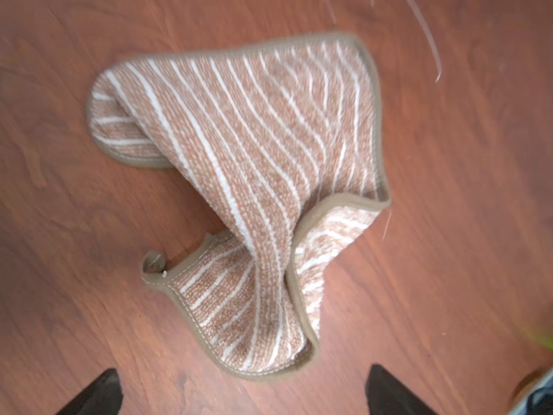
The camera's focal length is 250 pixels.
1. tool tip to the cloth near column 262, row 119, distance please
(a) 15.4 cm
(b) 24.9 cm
a
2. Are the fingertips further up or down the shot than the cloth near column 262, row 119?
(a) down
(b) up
a
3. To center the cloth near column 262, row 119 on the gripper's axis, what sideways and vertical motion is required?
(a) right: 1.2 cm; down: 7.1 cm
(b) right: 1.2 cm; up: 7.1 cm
b
